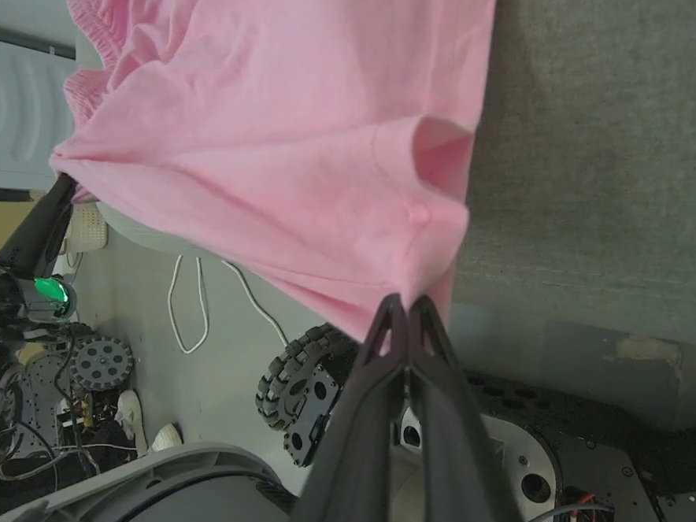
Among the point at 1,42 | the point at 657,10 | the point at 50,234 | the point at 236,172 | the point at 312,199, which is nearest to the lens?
the point at 657,10

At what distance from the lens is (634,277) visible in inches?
4.24

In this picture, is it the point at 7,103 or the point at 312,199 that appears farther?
the point at 7,103

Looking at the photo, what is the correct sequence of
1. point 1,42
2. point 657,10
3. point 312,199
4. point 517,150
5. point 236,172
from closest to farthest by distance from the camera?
point 657,10, point 517,150, point 312,199, point 236,172, point 1,42

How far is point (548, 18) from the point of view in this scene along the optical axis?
0.106 metres

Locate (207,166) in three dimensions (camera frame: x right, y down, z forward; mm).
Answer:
(-65, -44, 192)

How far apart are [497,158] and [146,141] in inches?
7.84

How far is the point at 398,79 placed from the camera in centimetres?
12.8

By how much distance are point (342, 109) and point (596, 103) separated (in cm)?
8.4

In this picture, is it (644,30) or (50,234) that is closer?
(644,30)

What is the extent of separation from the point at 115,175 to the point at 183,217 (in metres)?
0.071

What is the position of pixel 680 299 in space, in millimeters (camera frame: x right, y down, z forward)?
(97, 12, 100)

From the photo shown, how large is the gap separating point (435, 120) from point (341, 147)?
1.37 inches

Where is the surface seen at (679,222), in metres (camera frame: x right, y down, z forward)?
(0.092, -0.011, 0.095)

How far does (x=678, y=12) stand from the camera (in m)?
0.084

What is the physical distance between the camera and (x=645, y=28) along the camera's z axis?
9.0cm

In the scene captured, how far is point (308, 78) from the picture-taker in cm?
15.3

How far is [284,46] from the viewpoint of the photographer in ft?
0.530

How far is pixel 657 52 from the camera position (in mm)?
89

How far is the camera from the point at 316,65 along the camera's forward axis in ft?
0.487

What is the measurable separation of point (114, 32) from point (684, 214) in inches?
14.68

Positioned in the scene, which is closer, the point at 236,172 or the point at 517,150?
the point at 517,150

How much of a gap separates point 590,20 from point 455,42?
0.039 meters
